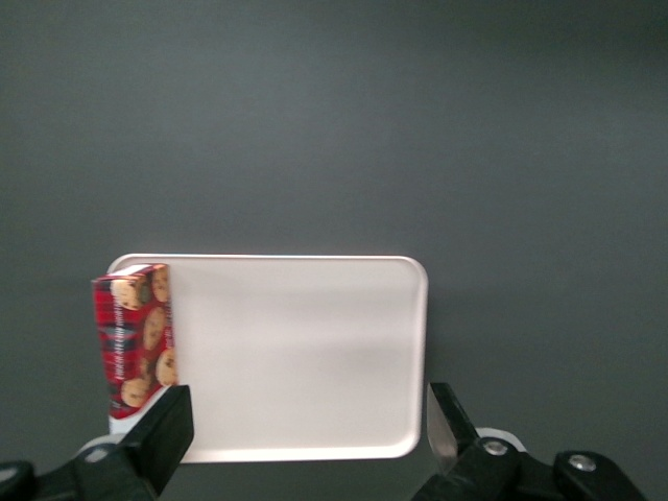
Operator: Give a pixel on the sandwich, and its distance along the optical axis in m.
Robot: Not visible.
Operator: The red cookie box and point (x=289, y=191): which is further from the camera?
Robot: point (x=289, y=191)
